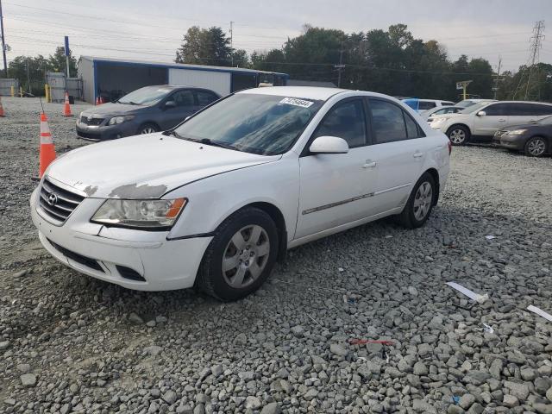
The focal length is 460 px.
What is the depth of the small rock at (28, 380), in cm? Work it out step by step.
Endpoints: (20, 379), (37, 379)
Real size ~ 9.3 cm
Size in the image = 37 - 20 = 17 px
Distance from the camera = focal length * real size / size in the image = 460 * 9.3 / 17 = 251.6 cm
